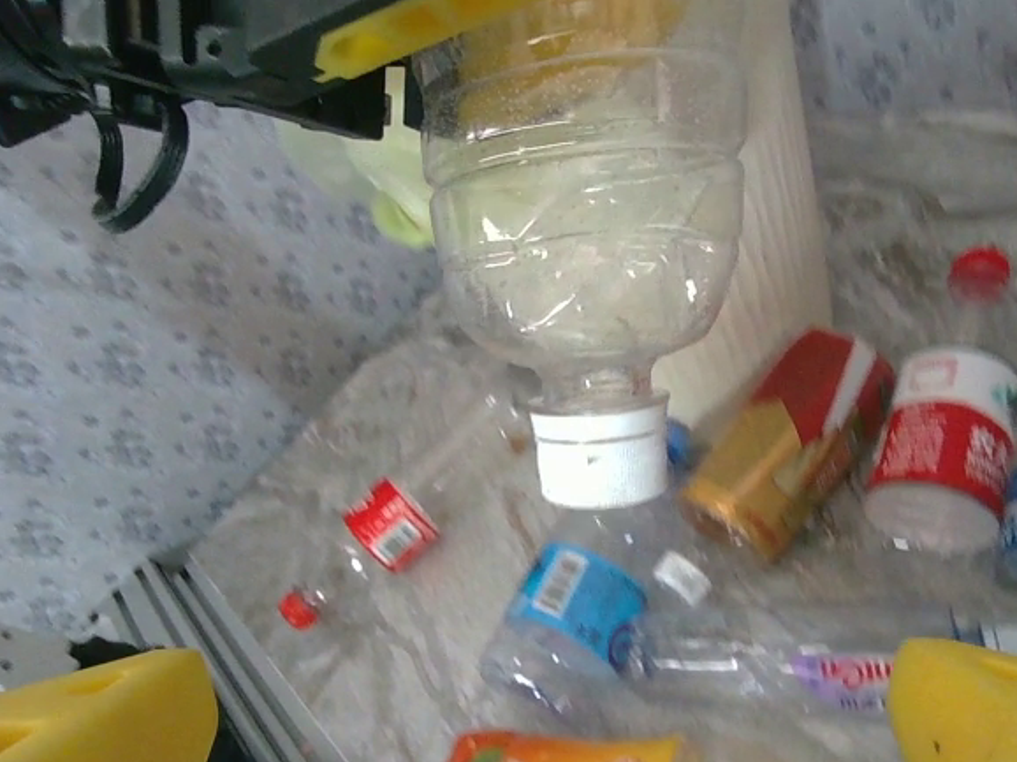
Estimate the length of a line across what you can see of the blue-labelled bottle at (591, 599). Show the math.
Physical span ≈ 7.1 cm
Edges: (543, 547), (629, 640)
Apparent span = √((629 - 543)² + (640 - 547)²) = 127 px
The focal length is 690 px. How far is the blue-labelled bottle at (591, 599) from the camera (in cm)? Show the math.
Depth = focal length · physical span / apparent span = 690 · 7.1 / 127 = 38.6 cm
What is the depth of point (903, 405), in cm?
36.6
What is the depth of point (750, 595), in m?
0.400
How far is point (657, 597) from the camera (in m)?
0.389
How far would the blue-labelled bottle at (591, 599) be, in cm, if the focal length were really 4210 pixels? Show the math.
Depth = focal length · physical span / apparent span = 4210 · 7.1 / 127 = 235.4 cm
